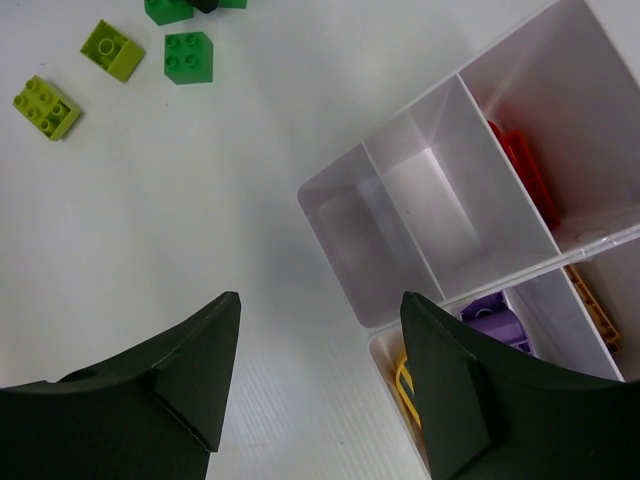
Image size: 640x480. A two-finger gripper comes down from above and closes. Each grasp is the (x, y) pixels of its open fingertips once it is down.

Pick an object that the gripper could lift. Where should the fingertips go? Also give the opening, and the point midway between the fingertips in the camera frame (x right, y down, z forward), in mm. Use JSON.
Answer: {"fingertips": [[162, 65], [224, 59]], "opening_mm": 53, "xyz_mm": [-106, -145, 310]}

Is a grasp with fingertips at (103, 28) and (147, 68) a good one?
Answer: Yes

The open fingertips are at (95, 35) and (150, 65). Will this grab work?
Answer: Yes

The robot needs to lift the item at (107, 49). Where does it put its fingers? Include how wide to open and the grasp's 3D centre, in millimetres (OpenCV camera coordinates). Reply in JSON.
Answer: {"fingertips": [[105, 102], [123, 11]], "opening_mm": 77, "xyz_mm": [-175, -154, 320]}

